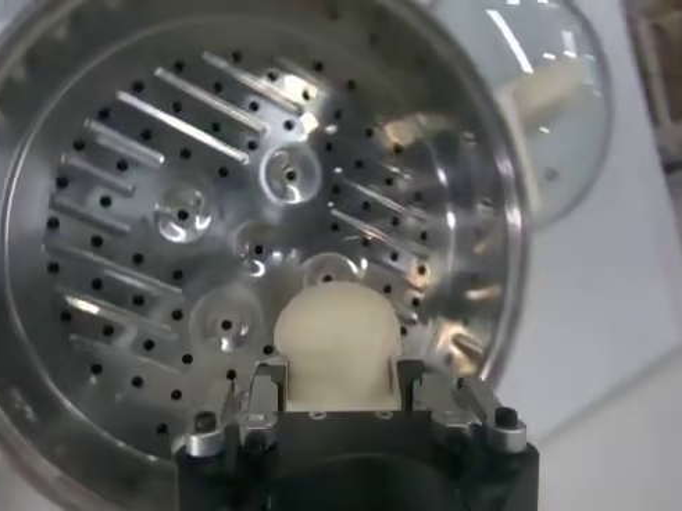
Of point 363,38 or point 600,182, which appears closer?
point 363,38

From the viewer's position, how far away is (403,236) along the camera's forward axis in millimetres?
308

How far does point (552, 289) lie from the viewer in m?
0.553

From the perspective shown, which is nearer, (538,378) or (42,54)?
(42,54)

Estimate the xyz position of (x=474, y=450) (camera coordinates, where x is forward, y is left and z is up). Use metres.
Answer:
(0.144, -0.041, -0.061)

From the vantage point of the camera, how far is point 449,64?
262mm

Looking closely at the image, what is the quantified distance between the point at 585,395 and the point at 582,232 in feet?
0.652

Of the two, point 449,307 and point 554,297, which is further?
point 554,297

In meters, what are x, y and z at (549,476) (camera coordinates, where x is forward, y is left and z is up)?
(0.529, -0.237, -0.252)

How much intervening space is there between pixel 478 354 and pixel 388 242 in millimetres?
90

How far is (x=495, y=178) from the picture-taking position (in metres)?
0.279

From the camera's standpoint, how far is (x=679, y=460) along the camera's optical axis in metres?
0.492

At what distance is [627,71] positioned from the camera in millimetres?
583

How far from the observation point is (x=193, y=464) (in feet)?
0.440

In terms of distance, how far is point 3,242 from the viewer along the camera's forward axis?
0.225 m

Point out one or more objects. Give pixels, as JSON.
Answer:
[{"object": "baozi", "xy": [336, 343]}, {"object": "tray", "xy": [177, 208]}]

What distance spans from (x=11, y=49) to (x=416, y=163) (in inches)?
8.84

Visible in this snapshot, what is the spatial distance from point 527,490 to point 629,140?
586mm
